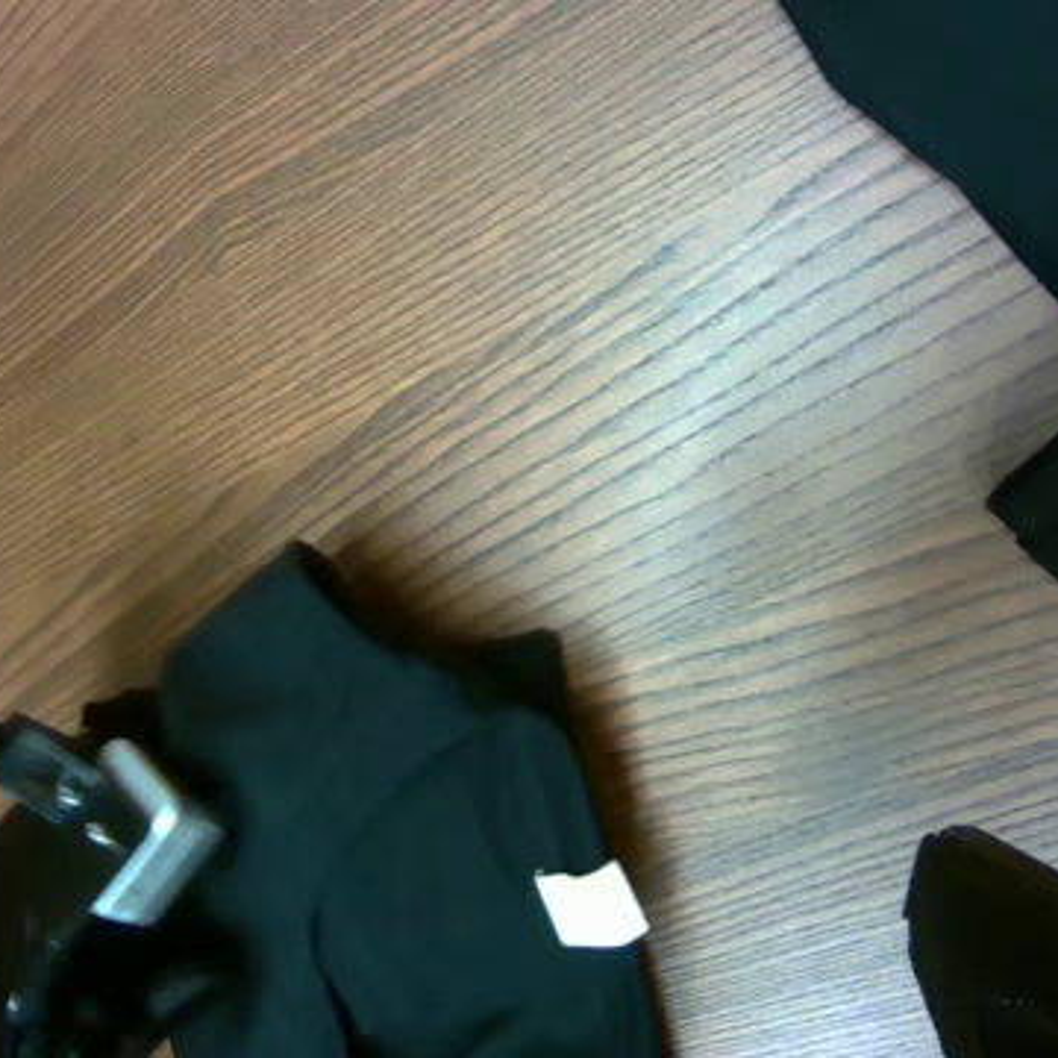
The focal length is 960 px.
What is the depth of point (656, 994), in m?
0.348
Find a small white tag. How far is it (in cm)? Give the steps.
Position in the image: (595, 909)
Edges: (554, 922), (630, 890)
Span in the image = sqrt((630 - 554)**2 + (922 - 890)**2) = 82 px
Actual span ~ 2.8 cm
Distance from the camera = focal length * actual span / span in the image = 960 * 2.8 / 82 = 32.8 cm
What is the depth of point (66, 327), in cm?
40.8
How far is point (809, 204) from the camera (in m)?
0.294
